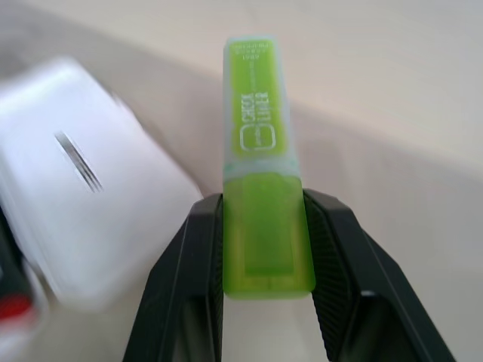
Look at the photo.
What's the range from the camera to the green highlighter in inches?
Around 3 in

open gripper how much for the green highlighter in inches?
Around 1 in

